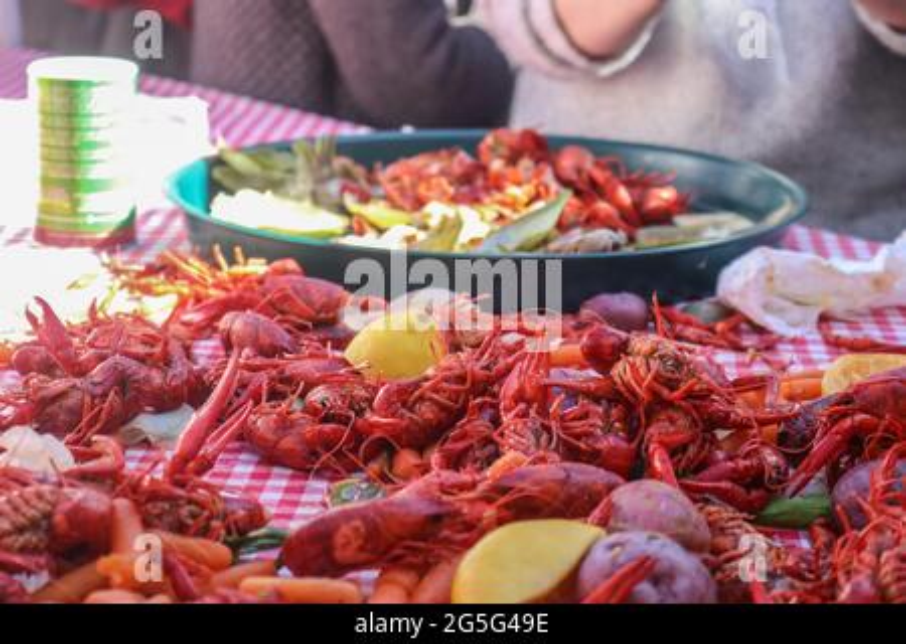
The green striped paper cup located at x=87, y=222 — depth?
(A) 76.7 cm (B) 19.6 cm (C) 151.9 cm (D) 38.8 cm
C
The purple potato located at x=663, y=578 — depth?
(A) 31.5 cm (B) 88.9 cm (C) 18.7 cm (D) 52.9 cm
B
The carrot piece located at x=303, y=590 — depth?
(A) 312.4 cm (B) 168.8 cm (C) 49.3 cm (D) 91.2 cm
D
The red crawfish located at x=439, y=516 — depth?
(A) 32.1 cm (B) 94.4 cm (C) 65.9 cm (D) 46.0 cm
B
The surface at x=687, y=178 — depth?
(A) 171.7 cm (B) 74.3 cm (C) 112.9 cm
A
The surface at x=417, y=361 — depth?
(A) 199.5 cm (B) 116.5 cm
B
